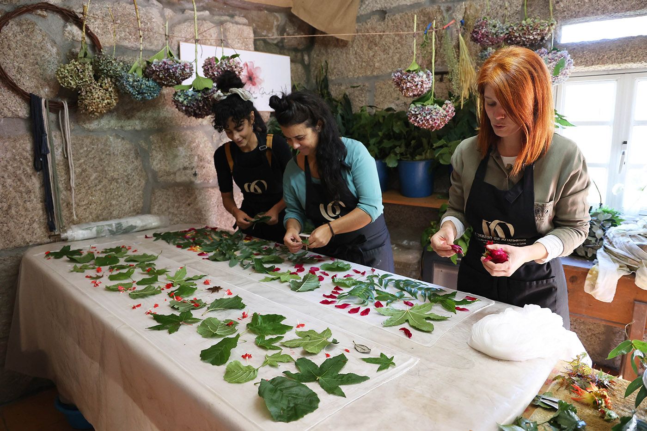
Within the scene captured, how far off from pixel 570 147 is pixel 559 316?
589 millimetres

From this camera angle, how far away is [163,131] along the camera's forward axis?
2.75 m

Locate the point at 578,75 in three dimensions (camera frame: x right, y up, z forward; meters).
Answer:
(1.49, 0.81, 2.55)

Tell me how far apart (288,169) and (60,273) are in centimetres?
108

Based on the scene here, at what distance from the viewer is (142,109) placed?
2.63m

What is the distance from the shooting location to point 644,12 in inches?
85.5

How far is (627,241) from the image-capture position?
2.09 metres

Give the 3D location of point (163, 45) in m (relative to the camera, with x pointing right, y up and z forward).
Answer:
(-0.98, 1.04, 2.68)

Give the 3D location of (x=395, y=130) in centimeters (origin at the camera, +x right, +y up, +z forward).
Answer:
(49, 57, 296)

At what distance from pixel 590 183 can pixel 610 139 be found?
52.4 inches

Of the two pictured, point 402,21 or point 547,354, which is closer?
point 547,354

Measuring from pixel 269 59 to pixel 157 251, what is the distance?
1777 mm

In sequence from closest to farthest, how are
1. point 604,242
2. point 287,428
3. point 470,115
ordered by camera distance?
point 287,428 → point 604,242 → point 470,115

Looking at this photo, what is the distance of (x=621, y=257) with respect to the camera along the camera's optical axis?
2.11 meters

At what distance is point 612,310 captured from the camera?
2191mm

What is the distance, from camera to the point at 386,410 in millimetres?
872

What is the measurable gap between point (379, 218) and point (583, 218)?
3.20 ft

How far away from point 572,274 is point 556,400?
1546mm

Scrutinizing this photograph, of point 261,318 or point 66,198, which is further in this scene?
point 66,198

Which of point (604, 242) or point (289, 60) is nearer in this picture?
point (604, 242)

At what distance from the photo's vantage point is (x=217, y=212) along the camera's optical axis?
10.2 feet

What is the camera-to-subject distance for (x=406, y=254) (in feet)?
9.63

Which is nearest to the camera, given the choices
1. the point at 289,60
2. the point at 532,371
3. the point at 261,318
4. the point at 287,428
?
the point at 287,428
